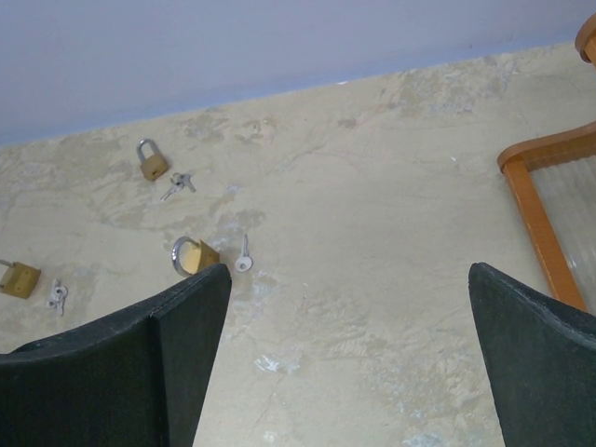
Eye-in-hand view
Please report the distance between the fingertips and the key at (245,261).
approx. 312 millimeters
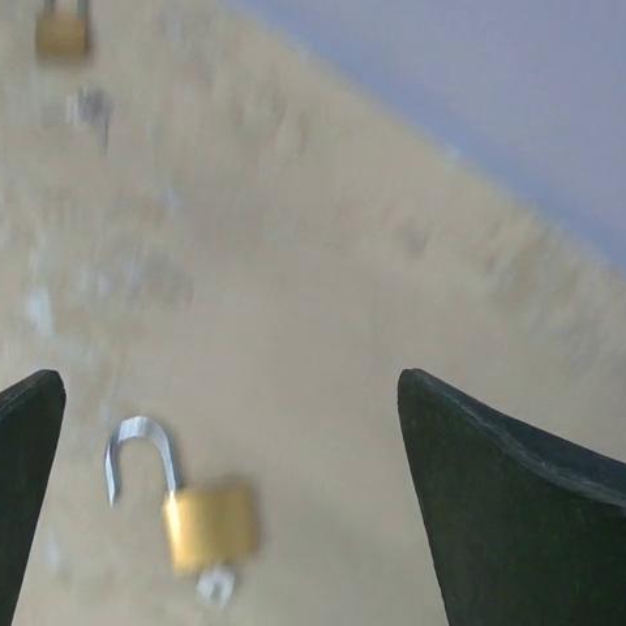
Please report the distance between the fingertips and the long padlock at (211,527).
approx. 188 millimeters
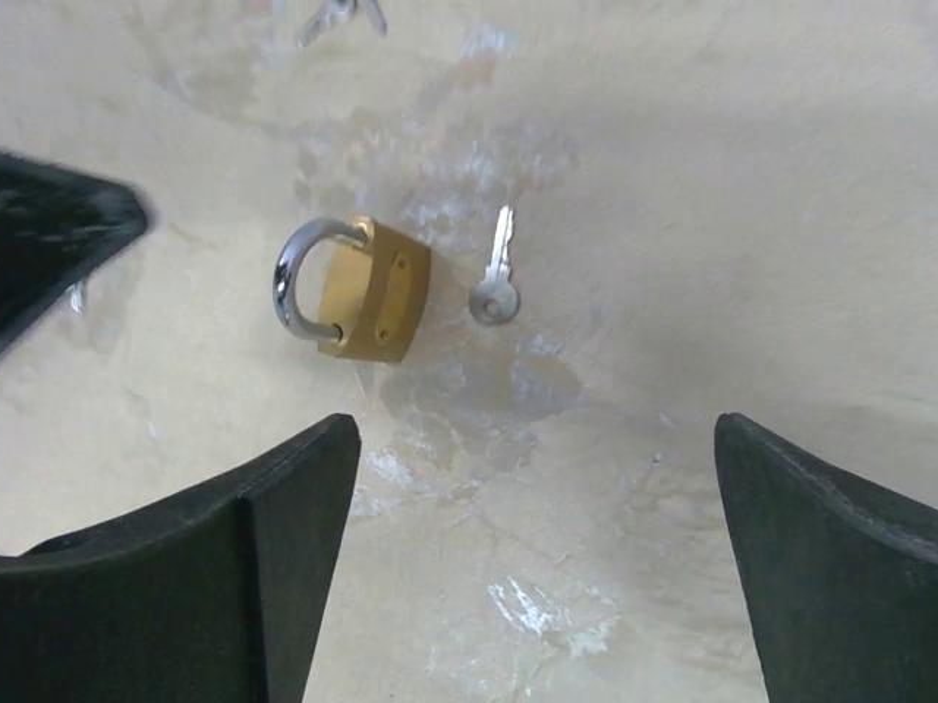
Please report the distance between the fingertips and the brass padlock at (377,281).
approx. 96 millimeters
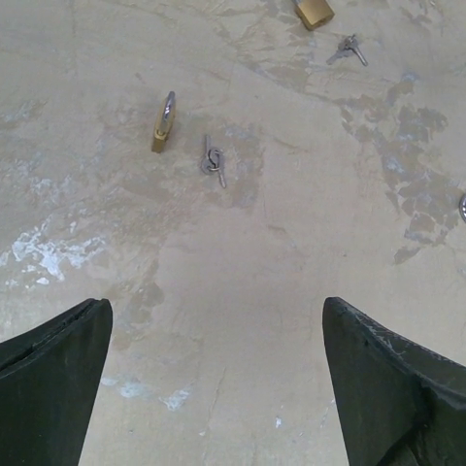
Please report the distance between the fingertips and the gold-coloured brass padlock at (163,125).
approx. 203 millimeters
